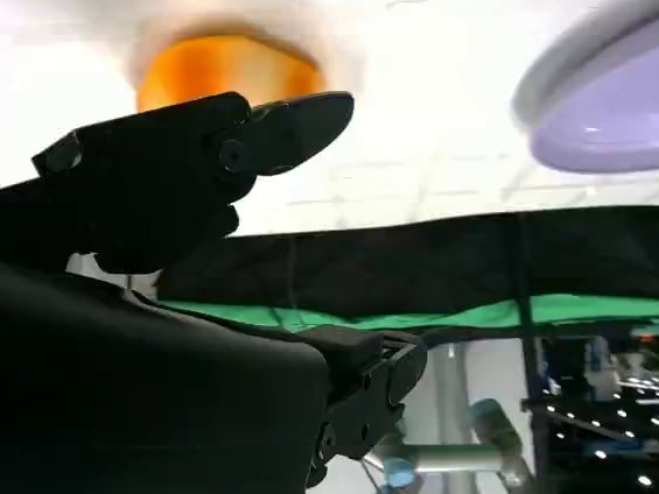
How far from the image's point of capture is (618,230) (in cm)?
83.5

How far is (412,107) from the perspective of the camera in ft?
0.947

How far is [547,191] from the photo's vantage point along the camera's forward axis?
46.5 centimetres

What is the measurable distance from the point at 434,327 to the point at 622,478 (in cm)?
504.2

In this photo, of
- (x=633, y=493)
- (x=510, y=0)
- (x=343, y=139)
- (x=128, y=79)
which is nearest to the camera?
(x=510, y=0)

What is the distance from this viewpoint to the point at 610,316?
95.0 cm

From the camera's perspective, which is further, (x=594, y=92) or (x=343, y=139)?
(x=343, y=139)

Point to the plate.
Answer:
[628,100]

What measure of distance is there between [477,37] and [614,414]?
18.794ft

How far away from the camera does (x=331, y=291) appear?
2.849ft

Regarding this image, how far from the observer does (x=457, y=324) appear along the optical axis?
95.7 centimetres

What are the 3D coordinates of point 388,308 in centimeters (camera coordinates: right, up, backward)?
(11.3, -11.6, -86.3)

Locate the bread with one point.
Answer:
(226, 69)

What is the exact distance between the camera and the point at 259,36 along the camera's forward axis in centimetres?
21.7

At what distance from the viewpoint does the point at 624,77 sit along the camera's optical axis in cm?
26.1

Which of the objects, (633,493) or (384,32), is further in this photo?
(633,493)

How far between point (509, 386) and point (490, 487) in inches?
14.11

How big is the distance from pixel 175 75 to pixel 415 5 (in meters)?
0.114

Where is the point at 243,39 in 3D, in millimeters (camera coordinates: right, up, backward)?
(-40, 98, -213)
